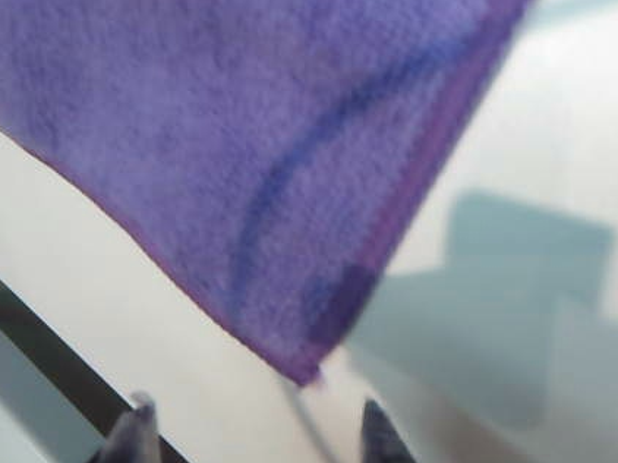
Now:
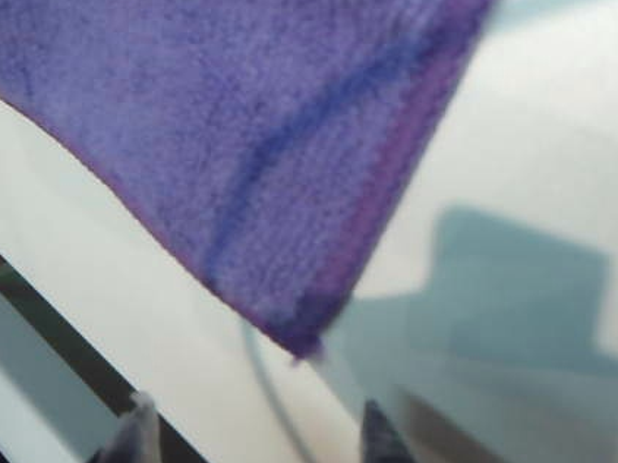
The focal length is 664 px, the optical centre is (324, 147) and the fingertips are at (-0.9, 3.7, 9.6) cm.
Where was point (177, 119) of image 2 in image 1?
[198, 177]
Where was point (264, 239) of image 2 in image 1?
[274, 283]
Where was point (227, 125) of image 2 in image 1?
[245, 185]
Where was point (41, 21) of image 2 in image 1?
[74, 87]
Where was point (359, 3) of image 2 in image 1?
[367, 96]
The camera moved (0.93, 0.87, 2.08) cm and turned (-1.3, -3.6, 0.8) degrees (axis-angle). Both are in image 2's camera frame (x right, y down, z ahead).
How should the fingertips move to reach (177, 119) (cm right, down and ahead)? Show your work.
Match in image 1: (198, 177)
Lens distortion: small
Corrected for the turn = (198, 177) rotated by (1.3, 3.6, -0.8) degrees = (241, 163)
Parallax in x = 241 − 177 = 64 px
Pixels from centre = 241 − 324 = -83 px
Depth = (focal length × move right − pixels from centre × move ahead) / parallax = (664 × 0.93 − (-83) × 2.08) / 64 = (617.52 − (-172.64)) / 64 = 790.16 / 64 = 12.3 cm
Right of the camera = (x − centre x) × depth / focal length = (177 − 324) × 12.3 / 664 = -2.7 cm
Down from the camera = (y − centre y) × depth / focal length = (119 − 147) × 12.3 / 664 = -0.5 cm
Offset = (right, down, depth) − fingertips = (-2.7, -0.5, 12.3) − (-0.9, 3.7, 9.6) = (-1.8, -4.2, 2.7) cm
If I closed now, would that point be between the fingertips? no
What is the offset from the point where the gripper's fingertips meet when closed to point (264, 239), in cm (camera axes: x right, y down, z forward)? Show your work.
Match in image 1: (274, 283)
Lens distortion: small
Corrected for the turn = (274, 283) rotated by (1.3, 3.6, -0.8) degrees = (318, 267)
Parallax in x = 318 − 264 = 54 px
Pixels from centre = 318 − 324 = -6 px
Depth = (focal length × move right − pixels from centre × move ahead) / parallax = (664 × 0.93 − (-6) × 2.08) / 54 = (617.52 − (-12.48)) / 54 = 630 / 54 = 11.7 cm
Right of the camera = (x − centre x) × depth / focal length = (264 − 324) × 11.7 / 664 = -1.1 cm
Down from the camera = (y − centre y) × depth / focal length = (239 − 147) × 11.7 / 664 = 1.6 cm
Offset = (right, down, depth) − fingertips = (-1.1, 1.6, 11.7) − (-0.9, 3.7, 9.6) = (-0.2, -2.1, 2.1) cm
If I closed now, would that point be between the fingertips? no
